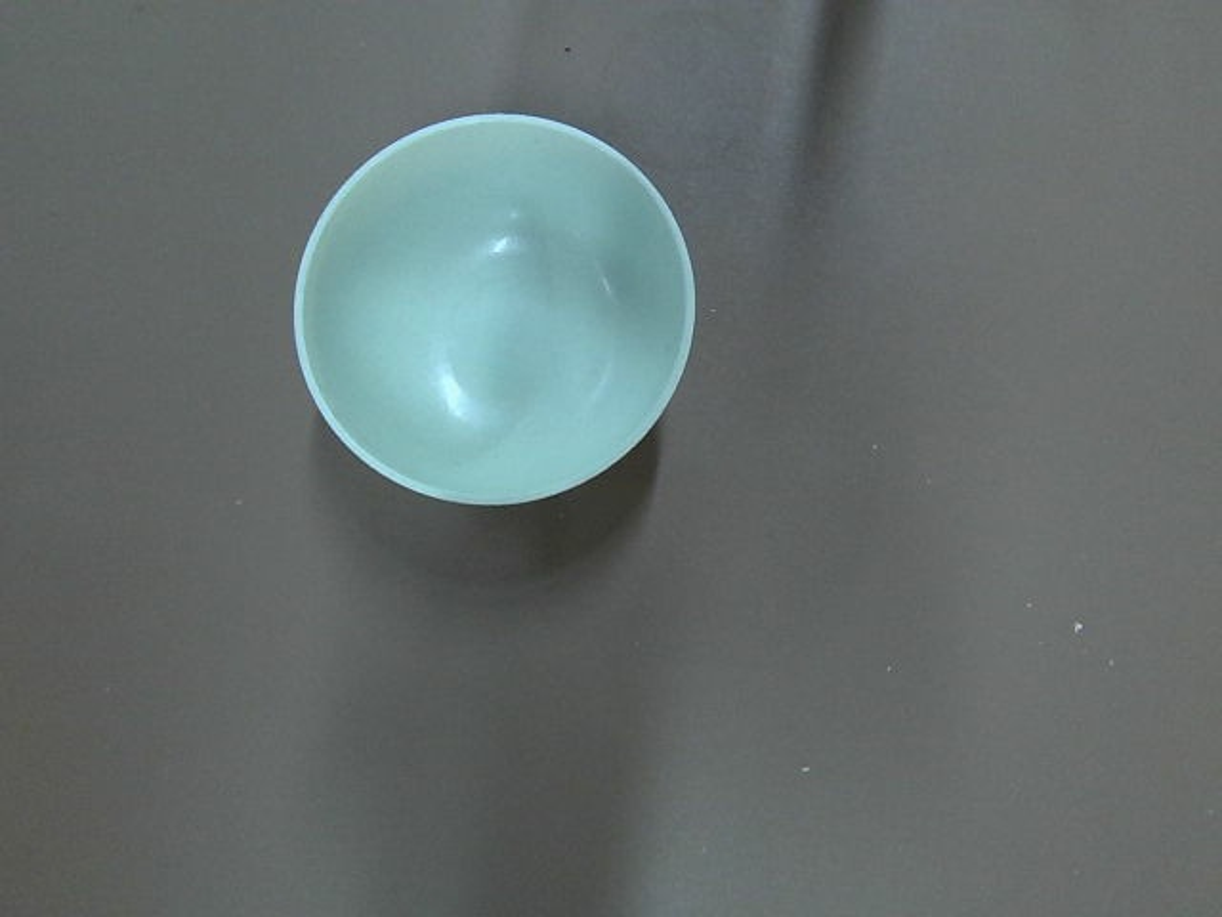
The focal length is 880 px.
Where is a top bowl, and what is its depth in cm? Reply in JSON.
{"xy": [493, 316], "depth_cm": 35.1}
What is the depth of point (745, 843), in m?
0.328
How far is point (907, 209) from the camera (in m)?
0.354
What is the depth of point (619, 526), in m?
0.343
